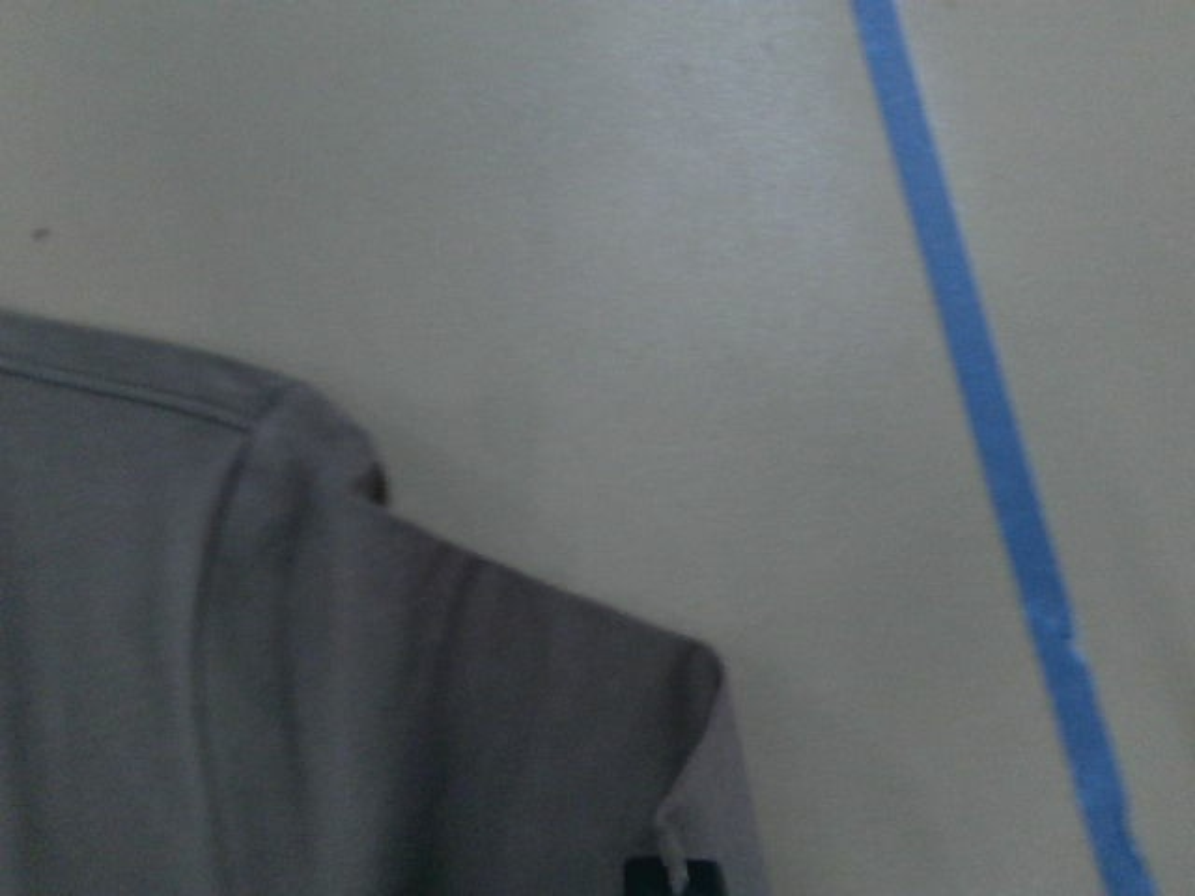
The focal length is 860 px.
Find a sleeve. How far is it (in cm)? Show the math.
Pixel: (441, 723)
Edge pixels: (206, 640), (693, 640)
Apparent span = 693 − 206 = 487 px
Real span ≈ 11.2 cm
Distance from the camera = focal length × real span ÷ apparent span = 860 × 11.2 ÷ 487 = 19.8 cm
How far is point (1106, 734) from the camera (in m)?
0.181
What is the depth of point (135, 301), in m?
0.213
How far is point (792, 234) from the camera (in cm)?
20.1
